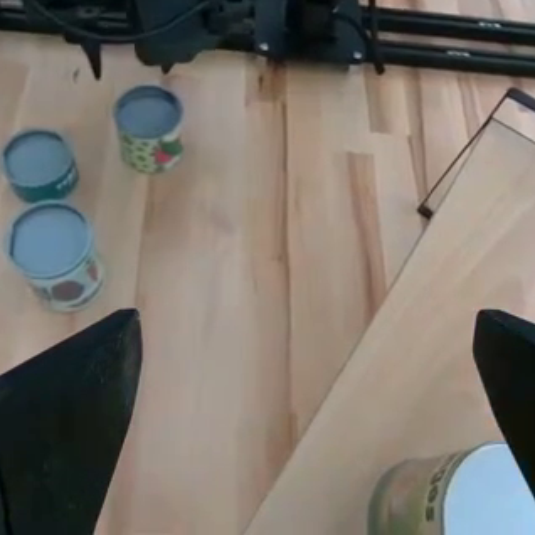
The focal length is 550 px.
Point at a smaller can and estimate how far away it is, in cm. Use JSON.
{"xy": [51, 234], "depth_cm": 42.0}
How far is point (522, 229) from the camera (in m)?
0.392
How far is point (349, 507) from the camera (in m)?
0.295
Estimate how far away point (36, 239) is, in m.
0.417
